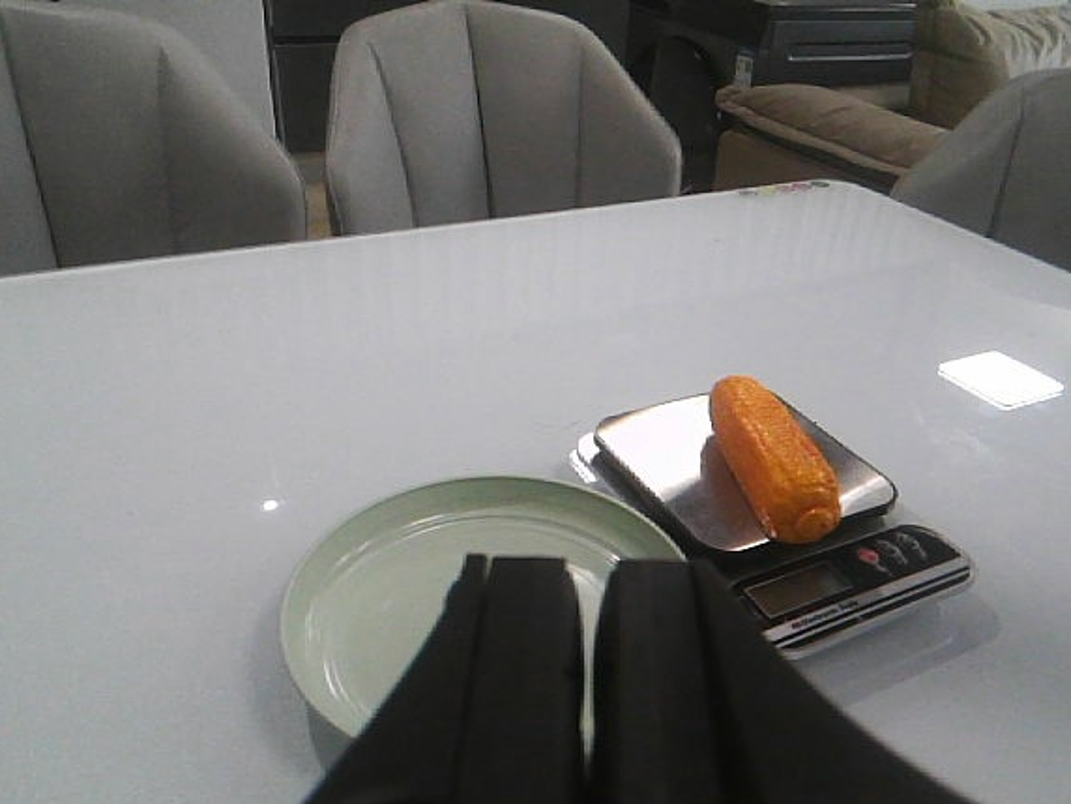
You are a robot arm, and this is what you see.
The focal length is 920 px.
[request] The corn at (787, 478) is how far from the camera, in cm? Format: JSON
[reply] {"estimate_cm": 46.0}
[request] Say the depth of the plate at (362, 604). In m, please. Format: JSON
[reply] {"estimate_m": 0.456}
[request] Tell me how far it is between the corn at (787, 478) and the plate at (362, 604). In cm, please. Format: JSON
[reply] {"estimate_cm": 22.1}
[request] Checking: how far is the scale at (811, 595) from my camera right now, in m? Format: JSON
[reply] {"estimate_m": 0.464}
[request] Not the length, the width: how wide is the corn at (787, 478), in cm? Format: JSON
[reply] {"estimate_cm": 4.5}
